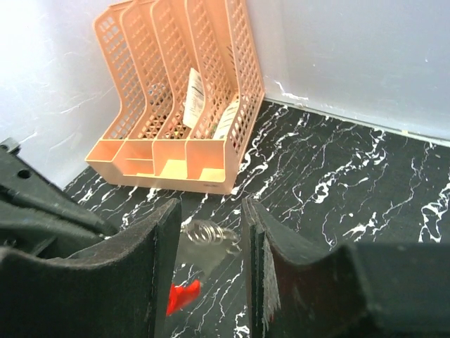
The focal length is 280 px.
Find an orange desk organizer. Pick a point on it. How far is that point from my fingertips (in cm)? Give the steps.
Where the fingertips would meet: pixel (210, 202), depth ≈ 14.9 cm
Orange desk organizer: pixel (211, 41), depth ≈ 60.6 cm
Forward = object depth − fingertip depth = 60.6 − 14.9 = 45.7 cm
Right of the fingertips ≈ -2.2 cm
Down from the fingertips ≈ -30.2 cm
Distance = √(forward² + right² + down²) = √(45.7² + (-2.2)² + (-30.2)²) = 54.8 cm
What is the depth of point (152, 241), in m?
0.088
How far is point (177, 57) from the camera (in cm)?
62.9
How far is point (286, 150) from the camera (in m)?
0.565
